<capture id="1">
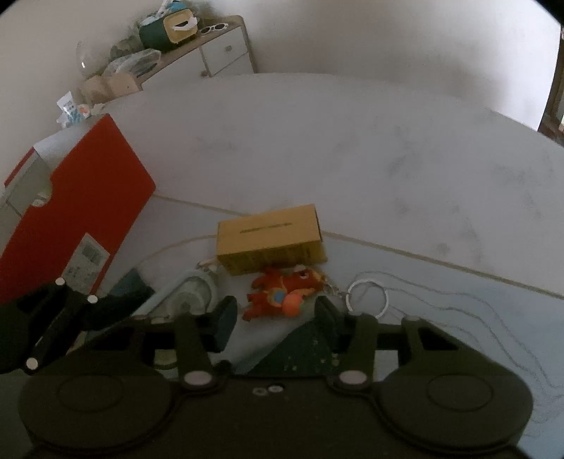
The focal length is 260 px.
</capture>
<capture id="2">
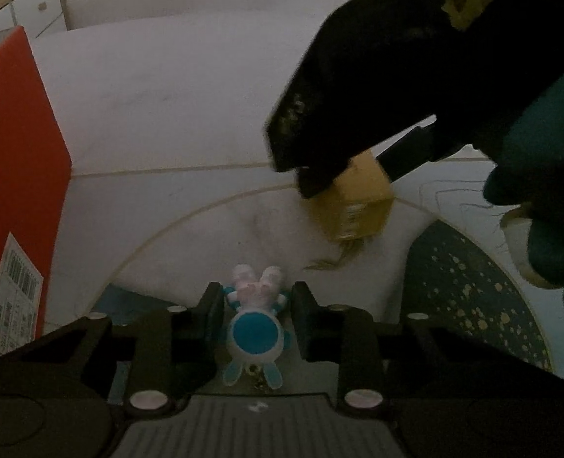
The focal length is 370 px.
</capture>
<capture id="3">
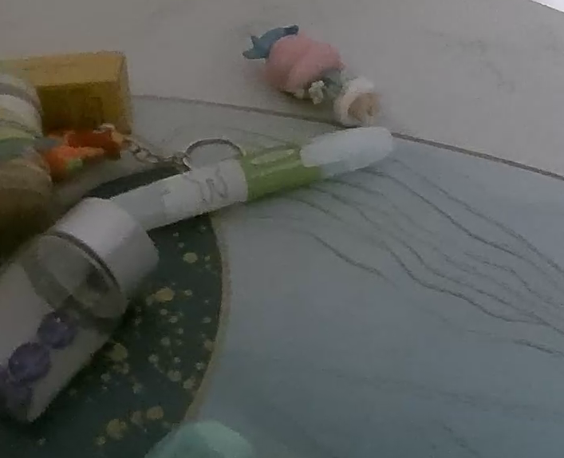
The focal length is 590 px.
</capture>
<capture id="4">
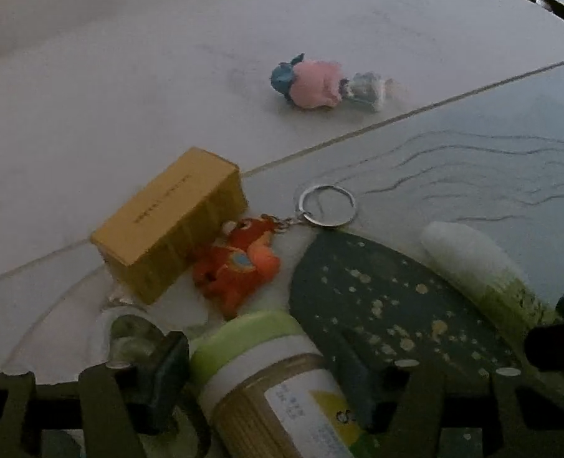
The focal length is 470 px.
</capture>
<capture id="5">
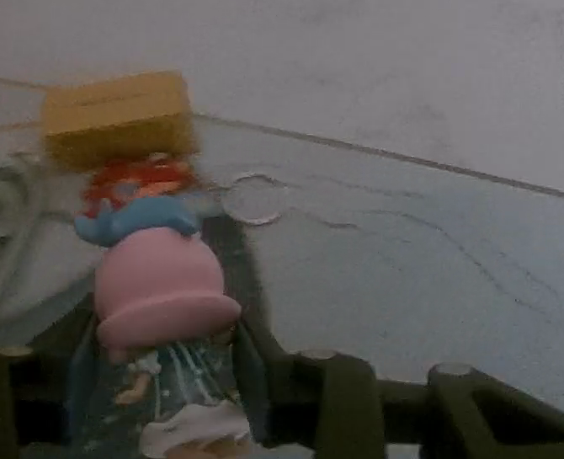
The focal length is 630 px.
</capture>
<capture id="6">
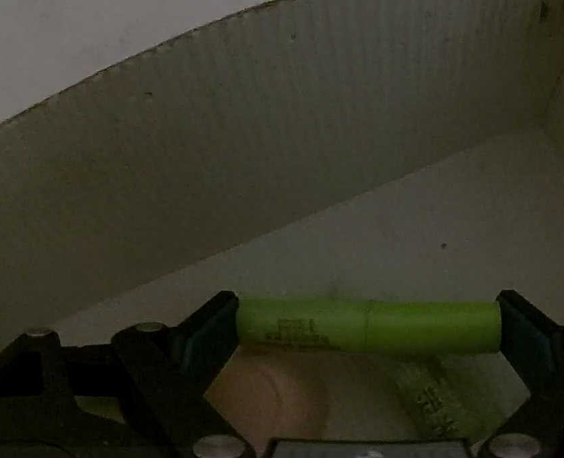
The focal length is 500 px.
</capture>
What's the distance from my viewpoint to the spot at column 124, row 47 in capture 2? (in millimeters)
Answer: 349 millimeters
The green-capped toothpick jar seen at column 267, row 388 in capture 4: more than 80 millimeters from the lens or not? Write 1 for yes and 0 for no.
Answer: 1
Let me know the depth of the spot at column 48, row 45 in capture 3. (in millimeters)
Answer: 346 millimeters
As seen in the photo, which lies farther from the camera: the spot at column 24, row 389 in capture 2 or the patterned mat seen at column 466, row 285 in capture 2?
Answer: the patterned mat seen at column 466, row 285 in capture 2
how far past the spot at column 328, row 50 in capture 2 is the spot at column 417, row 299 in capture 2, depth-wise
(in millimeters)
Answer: 90 millimeters
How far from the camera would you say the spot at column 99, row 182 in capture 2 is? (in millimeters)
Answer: 220 millimeters
